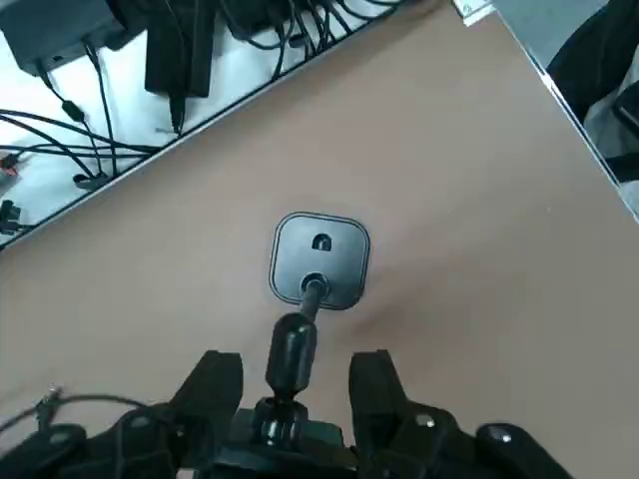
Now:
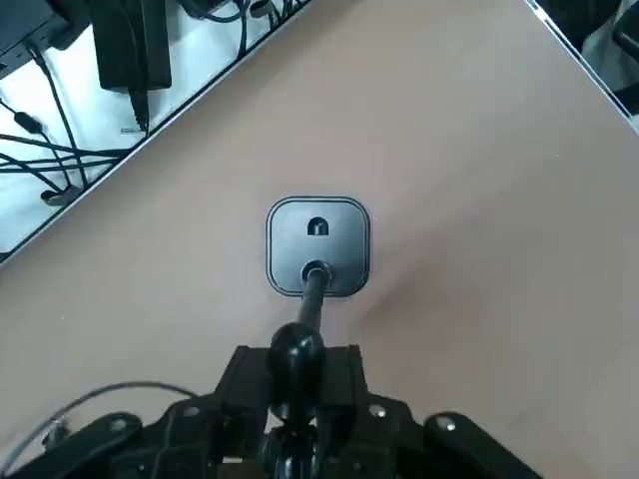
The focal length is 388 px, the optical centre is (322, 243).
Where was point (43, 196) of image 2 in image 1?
[75, 178]
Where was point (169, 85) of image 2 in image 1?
[206, 96]
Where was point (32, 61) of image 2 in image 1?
[86, 56]
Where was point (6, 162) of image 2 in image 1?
[49, 143]
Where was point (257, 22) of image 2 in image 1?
[293, 51]
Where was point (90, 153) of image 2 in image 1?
[124, 146]
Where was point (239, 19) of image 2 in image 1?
[277, 48]
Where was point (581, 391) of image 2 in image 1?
[545, 429]
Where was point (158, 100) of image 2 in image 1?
[194, 107]
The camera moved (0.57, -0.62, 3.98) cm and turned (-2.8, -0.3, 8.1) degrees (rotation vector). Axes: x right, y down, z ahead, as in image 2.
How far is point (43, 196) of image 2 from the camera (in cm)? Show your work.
Same point in image 1: (75, 178)
Lens distortion: small
Without the rotation = (75, 178) rotated by (2.8, 0.3, -8.1) degrees = (68, 194)
Disparity in x = 68 - 43 = 25 px
Pixels from centre = 68 - 322 = -254 px
Depth = (focal length × move right - pixels from centre × move ahead) / disparity = (388 × 0.57 - (-254) × 3.98) / 25 = (221.16 - (-1010.92)) / 25 = 1232.08 / 25 = 49.3 cm
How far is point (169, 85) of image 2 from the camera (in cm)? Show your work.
Same point in image 1: (206, 96)
Lens distortion: small
Without the rotation = (206, 96) rotated by (2.8, 0.3, -8.1) degrees = (185, 92)
Disparity in x = 185 - 169 = 16 px
Pixels from centre = 185 - 322 = -137 px
Depth = (focal length × move right - pixels from centre × move ahead) / disparity = (388 × 0.57 - (-137) × 3.98) / 16 = (221.16 - (-545.26)) / 16 = 766.42 / 16 = 47.9 cm
